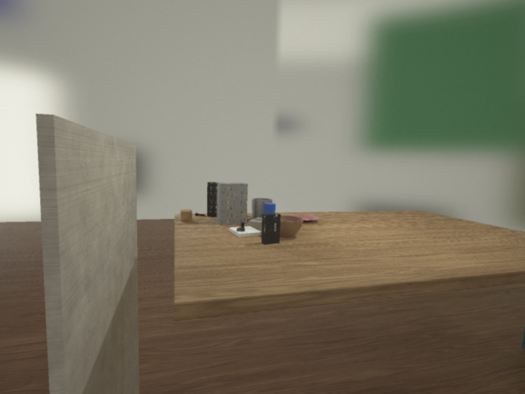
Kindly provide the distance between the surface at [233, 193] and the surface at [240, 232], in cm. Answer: 20.0
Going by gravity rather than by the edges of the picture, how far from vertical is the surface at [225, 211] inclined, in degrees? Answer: 0
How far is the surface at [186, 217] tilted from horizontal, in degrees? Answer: 90
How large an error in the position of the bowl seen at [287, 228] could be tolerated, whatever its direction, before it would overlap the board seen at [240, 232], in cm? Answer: 3.4
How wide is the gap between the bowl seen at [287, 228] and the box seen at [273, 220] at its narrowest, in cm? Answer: 2.5
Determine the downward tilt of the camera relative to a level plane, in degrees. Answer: 6
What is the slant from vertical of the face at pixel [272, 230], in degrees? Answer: 0
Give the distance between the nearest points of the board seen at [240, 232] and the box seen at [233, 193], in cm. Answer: 8.7
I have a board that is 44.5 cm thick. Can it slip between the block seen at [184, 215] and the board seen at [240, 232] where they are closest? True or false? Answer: false
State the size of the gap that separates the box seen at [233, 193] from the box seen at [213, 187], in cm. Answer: 10.1
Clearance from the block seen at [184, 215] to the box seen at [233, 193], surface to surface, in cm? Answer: 9.2
